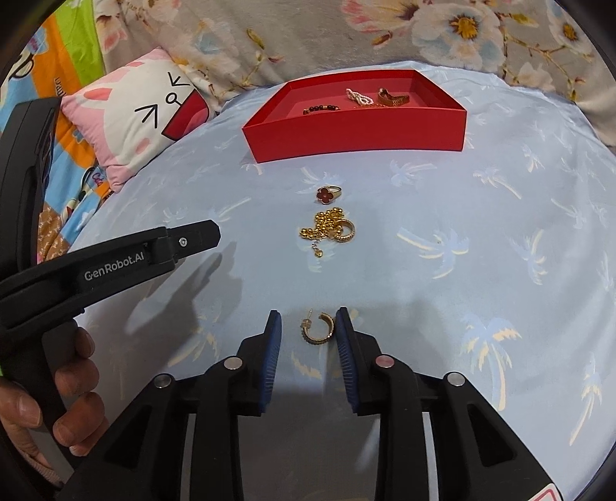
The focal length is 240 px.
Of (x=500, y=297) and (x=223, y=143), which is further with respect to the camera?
(x=223, y=143)

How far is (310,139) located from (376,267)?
0.532 ft

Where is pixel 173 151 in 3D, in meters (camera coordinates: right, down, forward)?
(-0.306, -0.242, 0.432)

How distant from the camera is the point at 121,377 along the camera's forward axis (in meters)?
0.129

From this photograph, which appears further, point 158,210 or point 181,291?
point 158,210

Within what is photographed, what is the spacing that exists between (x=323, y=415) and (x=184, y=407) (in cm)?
6.7

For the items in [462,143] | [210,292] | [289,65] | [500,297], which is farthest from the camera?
[289,65]

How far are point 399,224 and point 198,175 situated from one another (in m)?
0.269

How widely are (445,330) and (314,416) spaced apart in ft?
0.264

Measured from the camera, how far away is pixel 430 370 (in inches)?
3.87

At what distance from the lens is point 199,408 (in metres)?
0.054

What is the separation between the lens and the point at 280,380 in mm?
114

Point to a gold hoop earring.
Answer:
[318,328]

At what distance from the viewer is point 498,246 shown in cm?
12.8

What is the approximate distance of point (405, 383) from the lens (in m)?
0.065

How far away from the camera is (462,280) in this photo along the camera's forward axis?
0.122 meters

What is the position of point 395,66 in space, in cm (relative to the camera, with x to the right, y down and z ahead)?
(18.8, -42.2, 37.1)

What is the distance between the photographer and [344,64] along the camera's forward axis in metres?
0.421
